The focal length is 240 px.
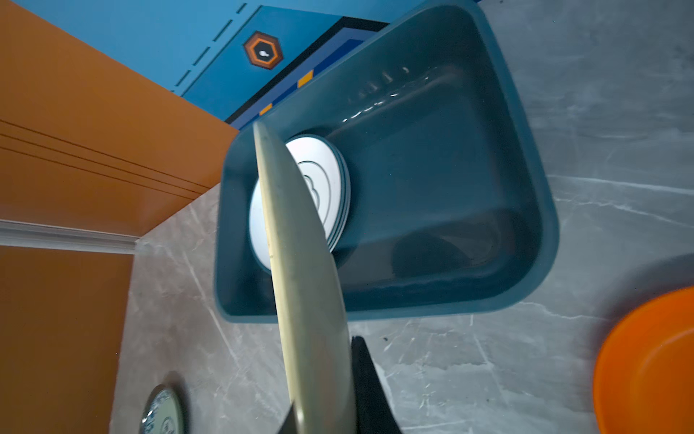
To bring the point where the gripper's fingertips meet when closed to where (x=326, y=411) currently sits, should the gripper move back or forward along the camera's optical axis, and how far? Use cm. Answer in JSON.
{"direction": "back", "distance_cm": 3.7}

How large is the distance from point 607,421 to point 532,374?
3.9 cm

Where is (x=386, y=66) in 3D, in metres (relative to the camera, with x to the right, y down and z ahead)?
(0.051, -0.145, 0.262)

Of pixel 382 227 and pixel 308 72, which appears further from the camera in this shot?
pixel 308 72

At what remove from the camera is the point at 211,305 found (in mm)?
435

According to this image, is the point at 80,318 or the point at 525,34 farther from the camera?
the point at 80,318

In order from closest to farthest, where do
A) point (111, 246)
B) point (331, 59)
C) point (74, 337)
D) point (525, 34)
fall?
point (525, 34) < point (331, 59) < point (74, 337) < point (111, 246)

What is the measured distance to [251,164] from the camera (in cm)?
39.0

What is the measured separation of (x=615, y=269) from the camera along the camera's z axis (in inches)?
6.70

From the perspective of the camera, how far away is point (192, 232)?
0.530 meters

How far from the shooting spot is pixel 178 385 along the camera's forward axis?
0.442 m

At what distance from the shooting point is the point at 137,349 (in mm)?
564

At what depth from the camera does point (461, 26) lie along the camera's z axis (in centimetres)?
21.0

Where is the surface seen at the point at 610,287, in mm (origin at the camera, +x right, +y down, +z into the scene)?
(190, 51, 170)

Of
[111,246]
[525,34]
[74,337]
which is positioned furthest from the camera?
[111,246]

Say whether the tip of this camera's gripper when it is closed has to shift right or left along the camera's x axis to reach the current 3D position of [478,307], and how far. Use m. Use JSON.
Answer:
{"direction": "right", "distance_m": 0.088}

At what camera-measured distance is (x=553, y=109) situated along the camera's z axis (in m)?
0.209

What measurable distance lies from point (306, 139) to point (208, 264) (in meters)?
0.314

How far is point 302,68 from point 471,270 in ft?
0.992

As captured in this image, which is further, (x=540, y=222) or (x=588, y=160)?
(x=588, y=160)

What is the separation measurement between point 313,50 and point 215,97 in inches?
6.11

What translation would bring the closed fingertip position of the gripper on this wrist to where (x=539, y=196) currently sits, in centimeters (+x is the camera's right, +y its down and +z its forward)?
(11.9, -5.8, 4.9)

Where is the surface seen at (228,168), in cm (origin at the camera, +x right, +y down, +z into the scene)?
(-16.6, -5.9, 36.6)

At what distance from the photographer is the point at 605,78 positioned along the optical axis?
0.639ft

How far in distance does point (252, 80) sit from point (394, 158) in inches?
8.57

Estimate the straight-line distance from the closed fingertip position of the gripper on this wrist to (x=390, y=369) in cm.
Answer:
18.2

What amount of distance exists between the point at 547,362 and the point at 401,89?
270 mm
